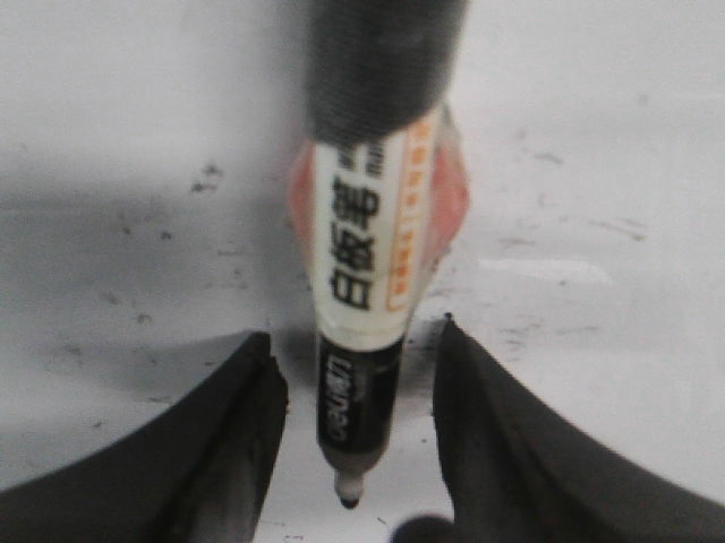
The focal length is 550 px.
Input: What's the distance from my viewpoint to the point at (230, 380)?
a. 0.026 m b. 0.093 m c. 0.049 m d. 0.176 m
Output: b
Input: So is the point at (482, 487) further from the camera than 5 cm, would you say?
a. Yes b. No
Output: a
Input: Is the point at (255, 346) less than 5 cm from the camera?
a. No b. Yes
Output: a
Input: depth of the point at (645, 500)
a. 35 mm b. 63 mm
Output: b
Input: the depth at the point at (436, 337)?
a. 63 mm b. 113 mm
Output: b
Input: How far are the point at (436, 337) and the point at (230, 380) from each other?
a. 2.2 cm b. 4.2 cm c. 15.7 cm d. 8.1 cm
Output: b
